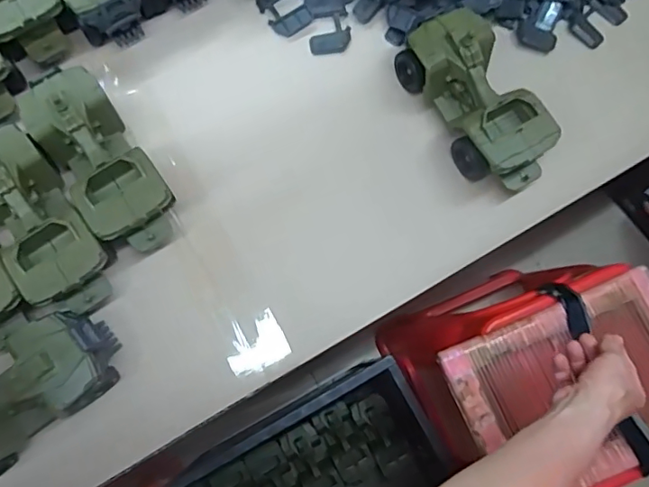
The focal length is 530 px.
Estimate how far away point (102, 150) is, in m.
0.486
